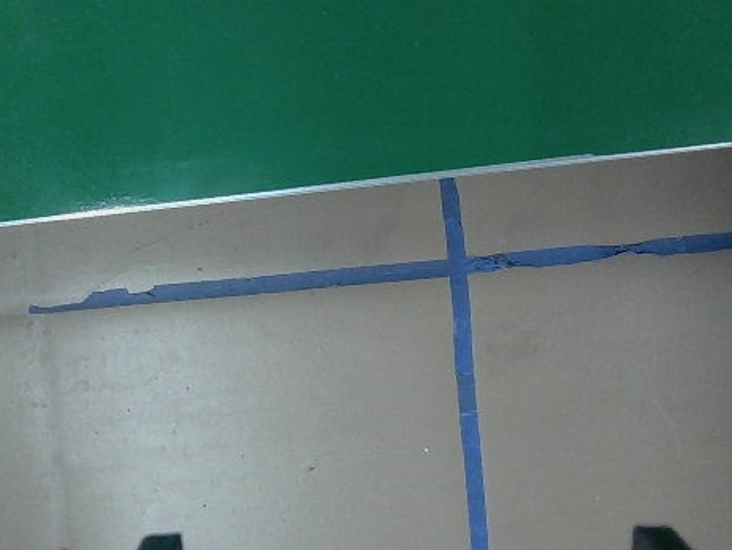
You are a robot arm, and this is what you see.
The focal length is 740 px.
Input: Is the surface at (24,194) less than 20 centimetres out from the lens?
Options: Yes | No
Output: No
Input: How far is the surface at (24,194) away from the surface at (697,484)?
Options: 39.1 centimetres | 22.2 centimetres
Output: 39.1 centimetres
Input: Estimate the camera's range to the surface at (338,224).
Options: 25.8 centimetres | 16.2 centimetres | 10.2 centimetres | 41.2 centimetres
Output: 41.2 centimetres
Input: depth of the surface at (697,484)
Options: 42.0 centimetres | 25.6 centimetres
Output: 42.0 centimetres
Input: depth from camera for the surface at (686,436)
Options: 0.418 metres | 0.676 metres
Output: 0.418 metres
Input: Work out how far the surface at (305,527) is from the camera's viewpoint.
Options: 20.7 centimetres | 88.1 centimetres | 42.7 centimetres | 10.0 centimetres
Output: 42.7 centimetres
